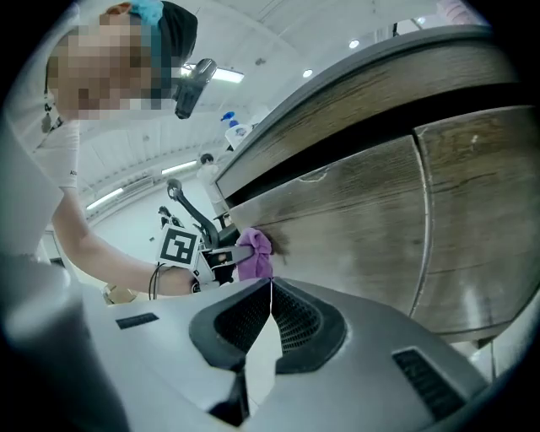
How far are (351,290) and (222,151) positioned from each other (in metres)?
5.013

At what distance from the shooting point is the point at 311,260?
239 mm

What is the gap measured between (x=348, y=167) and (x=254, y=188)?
16.8cm

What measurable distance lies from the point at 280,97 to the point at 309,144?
12.916 feet

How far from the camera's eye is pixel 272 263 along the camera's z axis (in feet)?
1.088

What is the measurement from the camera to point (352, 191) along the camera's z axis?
141mm

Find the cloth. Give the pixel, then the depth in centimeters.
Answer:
[256,252], 28.4 centimeters

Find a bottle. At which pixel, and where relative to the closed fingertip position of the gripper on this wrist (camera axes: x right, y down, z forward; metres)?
[233, 127], offset (-0.103, -0.304, 0.212)

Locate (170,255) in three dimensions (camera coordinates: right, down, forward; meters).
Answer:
(-0.160, 0.064, 0.168)

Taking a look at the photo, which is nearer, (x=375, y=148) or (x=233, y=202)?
(x=375, y=148)

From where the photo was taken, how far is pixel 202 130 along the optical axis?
9.089 ft

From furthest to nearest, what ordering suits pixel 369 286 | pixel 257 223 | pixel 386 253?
pixel 257 223
pixel 369 286
pixel 386 253

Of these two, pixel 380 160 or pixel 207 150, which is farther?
pixel 207 150

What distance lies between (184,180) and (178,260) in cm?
510.6

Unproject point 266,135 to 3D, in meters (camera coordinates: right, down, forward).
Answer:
(-0.008, -0.118, 0.171)

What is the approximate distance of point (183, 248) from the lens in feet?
0.598

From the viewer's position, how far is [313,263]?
9.45 inches

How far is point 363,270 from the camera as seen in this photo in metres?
0.177

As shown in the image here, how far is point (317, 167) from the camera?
0.157 m
